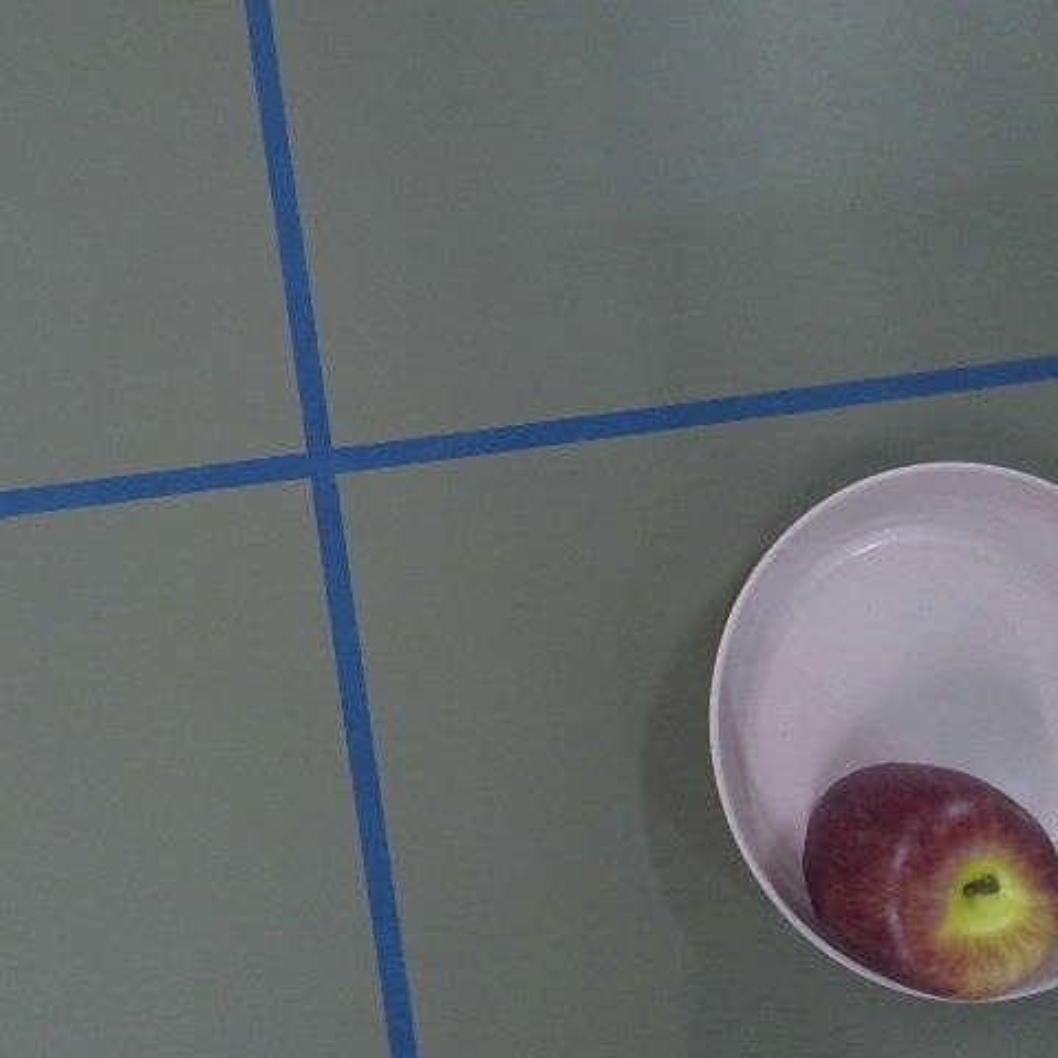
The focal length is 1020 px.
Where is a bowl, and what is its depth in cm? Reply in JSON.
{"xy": [922, 622], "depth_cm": 40.7}
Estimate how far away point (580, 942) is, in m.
0.39
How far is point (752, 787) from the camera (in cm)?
39.5
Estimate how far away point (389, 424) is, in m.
0.41
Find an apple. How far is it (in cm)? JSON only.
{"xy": [931, 871], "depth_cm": 33.1}
